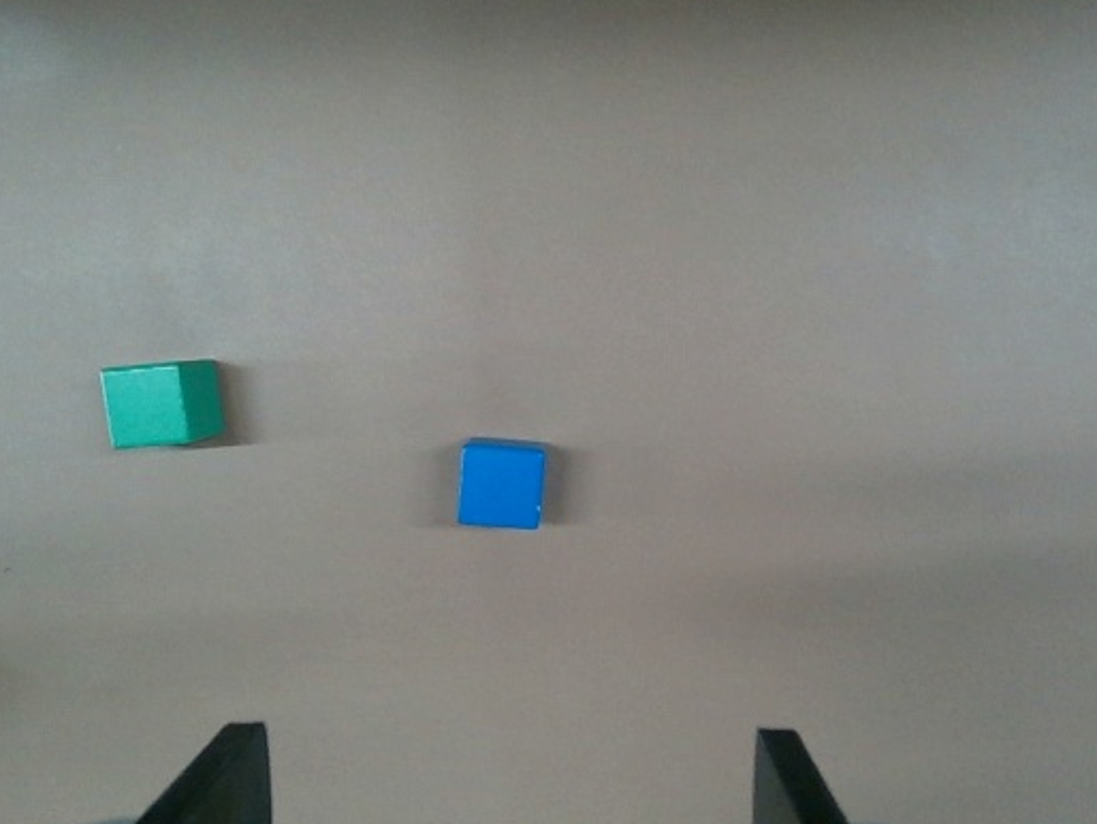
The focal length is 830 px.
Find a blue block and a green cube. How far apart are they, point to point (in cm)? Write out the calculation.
Blue block: pixel (500, 468), depth ≈ 50.0 cm
Green cube: pixel (159, 404), depth ≈ 49.9 cm
Gap in the image plane ≈ 21.2 cm
Depth gap = 50.0 - 49.9 = 0.1 cm
Total distance = √(gap in the image plane² + depth gap²) = √(21.2² + 0.1²) = 21.2 cm
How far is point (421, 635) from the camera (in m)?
0.57
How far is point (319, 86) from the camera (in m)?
0.52
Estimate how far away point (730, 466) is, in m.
0.55
